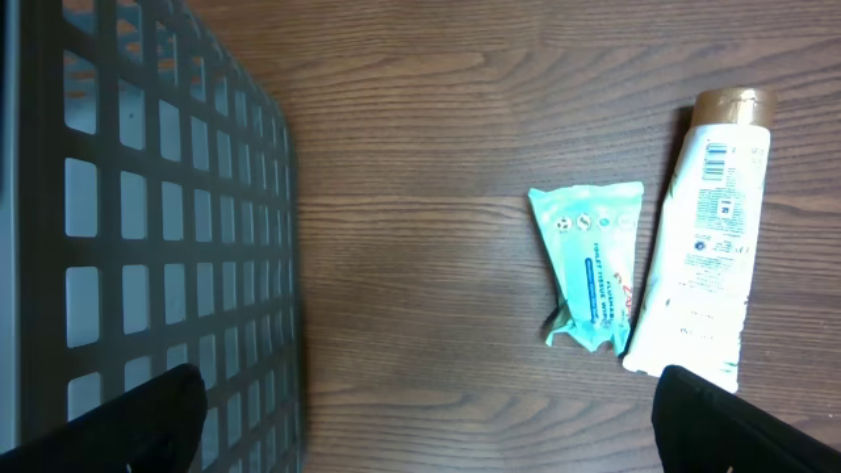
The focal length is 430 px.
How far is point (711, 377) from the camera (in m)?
0.305
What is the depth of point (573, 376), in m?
0.341
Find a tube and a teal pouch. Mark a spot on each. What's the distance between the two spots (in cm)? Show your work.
Tube: pixel (687, 335), depth ~ 30.6 cm
Teal pouch: pixel (585, 214), depth ~ 31.5 cm
Difference across the image ~ 11.3 cm
Depth difference = 31.5 - 30.6 = 0.9 cm
Total distance = sqrt(difference across the image**2 + depth difference**2) = sqrt(11.3**2 + 0.9**2) = 11.3 cm
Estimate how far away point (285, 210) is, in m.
0.345
